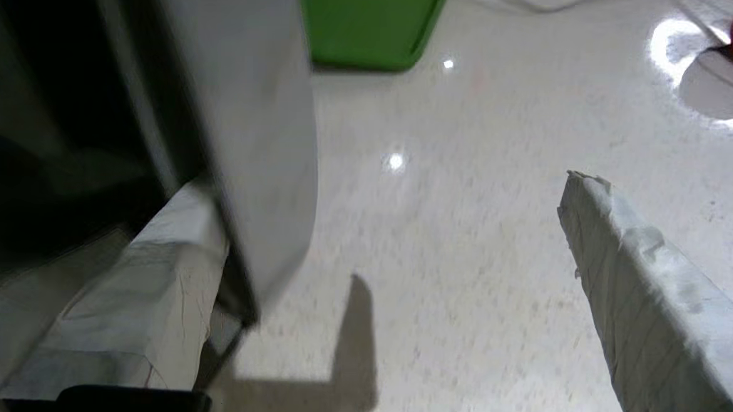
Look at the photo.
- depth reading for the point at <664, 322>: 80 mm.
- distance camera to the point at <567, 157>: 353 mm.
- the point at <426, 165> vs the point at <227, 385> nearer: The point at <227, 385>.
- the point at <681, 305> or the point at <465, 131> nearer camera: The point at <681, 305>.
